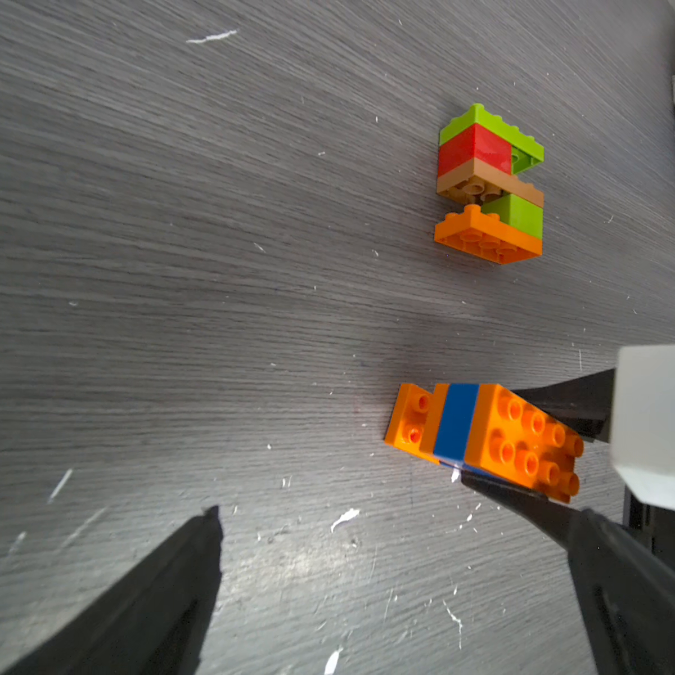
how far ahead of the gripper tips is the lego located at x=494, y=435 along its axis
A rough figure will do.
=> 5 cm
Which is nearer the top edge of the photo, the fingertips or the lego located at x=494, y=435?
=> the lego located at x=494, y=435
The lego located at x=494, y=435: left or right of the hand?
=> right
